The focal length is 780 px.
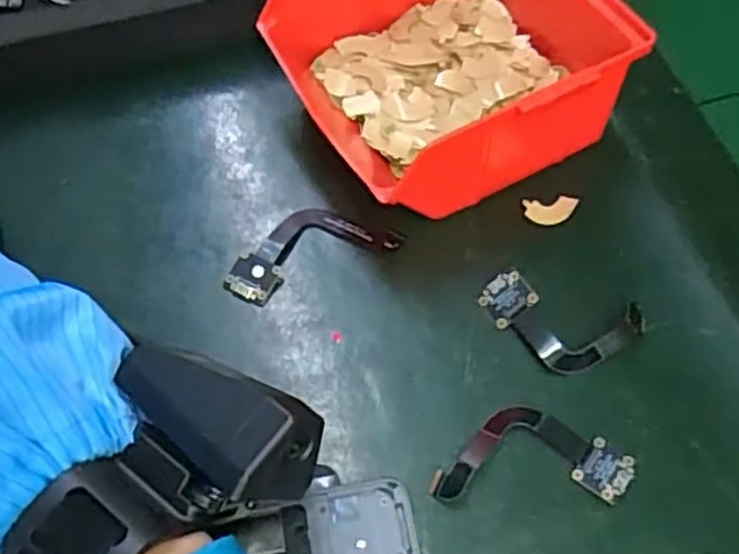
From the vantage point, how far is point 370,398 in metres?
0.32

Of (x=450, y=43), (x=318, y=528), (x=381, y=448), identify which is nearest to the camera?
(x=318, y=528)

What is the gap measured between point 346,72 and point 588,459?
0.21 m

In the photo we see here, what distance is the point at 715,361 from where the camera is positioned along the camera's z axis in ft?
1.05

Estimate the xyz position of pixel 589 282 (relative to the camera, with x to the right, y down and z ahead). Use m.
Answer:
(0.094, 0.002, 0.335)

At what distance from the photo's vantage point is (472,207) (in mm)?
356

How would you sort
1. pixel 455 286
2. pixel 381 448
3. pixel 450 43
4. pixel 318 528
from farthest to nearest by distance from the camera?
pixel 450 43 > pixel 455 286 > pixel 381 448 > pixel 318 528

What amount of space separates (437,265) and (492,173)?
47mm

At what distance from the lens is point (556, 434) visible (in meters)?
0.31

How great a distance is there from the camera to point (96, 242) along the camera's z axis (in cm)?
35.1

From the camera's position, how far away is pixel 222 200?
1.185 ft

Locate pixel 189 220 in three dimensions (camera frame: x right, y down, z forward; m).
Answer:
(-0.082, -0.026, 0.355)

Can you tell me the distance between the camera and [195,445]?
0.23m

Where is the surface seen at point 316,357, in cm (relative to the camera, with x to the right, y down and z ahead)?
(-2.2, 3.4, 32.5)

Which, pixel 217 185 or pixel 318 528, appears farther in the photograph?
pixel 217 185

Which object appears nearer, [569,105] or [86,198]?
[569,105]

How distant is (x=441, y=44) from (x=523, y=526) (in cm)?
23.4

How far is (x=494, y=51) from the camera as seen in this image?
0.39 metres

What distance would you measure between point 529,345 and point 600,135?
0.369ft

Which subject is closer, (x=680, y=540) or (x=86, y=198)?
(x=680, y=540)

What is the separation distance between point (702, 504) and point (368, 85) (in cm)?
23.3

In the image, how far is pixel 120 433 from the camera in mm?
251

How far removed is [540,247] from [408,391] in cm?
9.0
